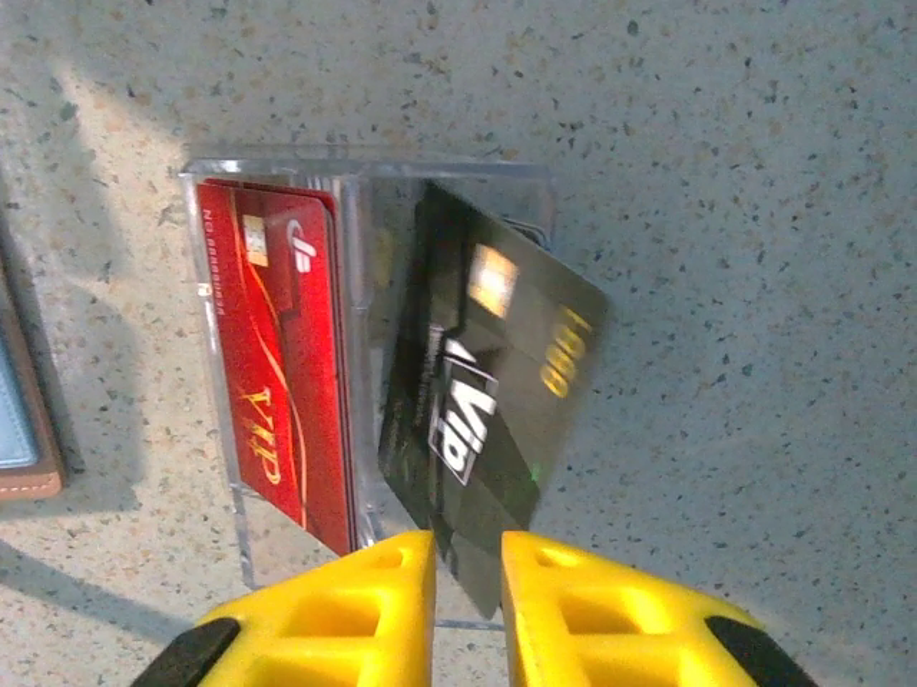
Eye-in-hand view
Input: How far must I push the gripper forward so the fingertips line up with the red credit card at (280, 359) in centimetres? Just the number.
Output: 4.8
Input: How far must I push the gripper forward so the fingertips line up with the black card marked VIP at (487, 372) in centimetres? Just the number.
Output: 3.0
Input: What is the vertical displacement of the red credit card at (280, 359) from the gripper axis in the gripper's own frame in centimetres?
Output: 1.2 up
Input: I need to center on the red credit card at (280, 359). Shift left or right?
Output: left
Input: Shift the hand to face the black card marked VIP at (487, 372): how much over and up or down in centimetres?
Output: 0.4 right; 1.9 up
